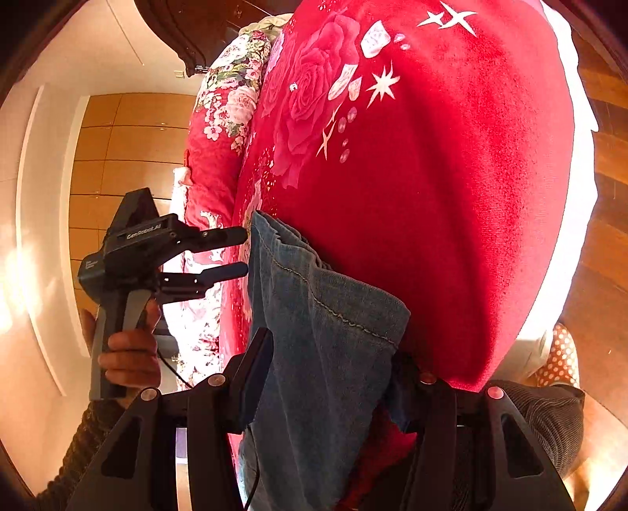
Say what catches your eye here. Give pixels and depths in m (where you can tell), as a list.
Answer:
- jeans (314, 353)
- floral quilt (232, 98): 0.561 m

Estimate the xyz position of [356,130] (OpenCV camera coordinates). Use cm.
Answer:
(2.2, -8.4, 12.7)

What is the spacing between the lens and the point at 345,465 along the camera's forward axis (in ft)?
0.337

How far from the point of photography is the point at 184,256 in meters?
0.720

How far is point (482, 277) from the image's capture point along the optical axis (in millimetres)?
74

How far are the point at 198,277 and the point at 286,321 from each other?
0.523 feet

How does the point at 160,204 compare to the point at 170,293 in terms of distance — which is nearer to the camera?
the point at 170,293

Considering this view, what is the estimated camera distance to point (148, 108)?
172.3 cm

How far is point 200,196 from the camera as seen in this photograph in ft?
2.104

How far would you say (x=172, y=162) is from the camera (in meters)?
2.135

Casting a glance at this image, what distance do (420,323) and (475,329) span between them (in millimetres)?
24

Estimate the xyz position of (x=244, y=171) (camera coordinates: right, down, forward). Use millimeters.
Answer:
(-209, -273, 606)

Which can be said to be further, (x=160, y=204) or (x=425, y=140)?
(x=160, y=204)

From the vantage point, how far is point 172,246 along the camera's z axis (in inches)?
7.19

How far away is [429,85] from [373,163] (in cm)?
5.2

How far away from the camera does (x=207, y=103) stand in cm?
54.6

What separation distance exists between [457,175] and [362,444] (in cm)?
13.0
